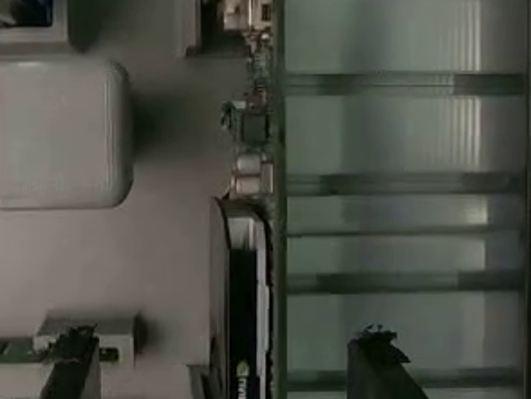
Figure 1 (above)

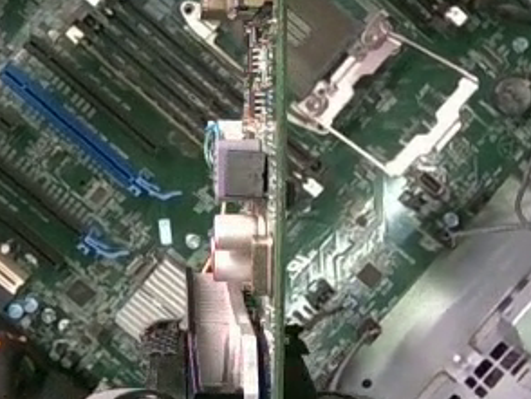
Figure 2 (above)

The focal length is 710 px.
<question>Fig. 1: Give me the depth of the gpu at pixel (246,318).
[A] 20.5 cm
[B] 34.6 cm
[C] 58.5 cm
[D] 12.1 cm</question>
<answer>A</answer>
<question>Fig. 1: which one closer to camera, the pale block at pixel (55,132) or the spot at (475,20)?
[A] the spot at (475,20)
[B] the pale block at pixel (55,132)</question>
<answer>B</answer>
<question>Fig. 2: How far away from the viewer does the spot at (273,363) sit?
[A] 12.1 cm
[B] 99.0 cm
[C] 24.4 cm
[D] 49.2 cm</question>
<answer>A</answer>
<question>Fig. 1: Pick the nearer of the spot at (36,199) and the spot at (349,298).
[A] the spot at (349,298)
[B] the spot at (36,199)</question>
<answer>B</answer>
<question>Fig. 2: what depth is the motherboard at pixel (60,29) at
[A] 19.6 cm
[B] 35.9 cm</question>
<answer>B</answer>
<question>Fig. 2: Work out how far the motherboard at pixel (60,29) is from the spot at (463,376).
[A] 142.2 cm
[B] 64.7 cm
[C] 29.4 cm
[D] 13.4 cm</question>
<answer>C</answer>
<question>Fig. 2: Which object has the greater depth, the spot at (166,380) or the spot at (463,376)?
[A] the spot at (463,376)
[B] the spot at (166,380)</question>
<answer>A</answer>
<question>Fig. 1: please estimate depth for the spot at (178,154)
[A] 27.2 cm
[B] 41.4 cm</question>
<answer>A</answer>
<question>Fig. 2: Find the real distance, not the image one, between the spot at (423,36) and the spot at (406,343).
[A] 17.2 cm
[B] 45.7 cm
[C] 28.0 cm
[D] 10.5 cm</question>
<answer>A</answer>
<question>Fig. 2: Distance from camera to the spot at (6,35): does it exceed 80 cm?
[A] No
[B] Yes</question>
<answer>A</answer>
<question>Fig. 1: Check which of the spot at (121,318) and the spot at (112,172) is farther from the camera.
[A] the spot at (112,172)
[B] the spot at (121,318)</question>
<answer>B</answer>
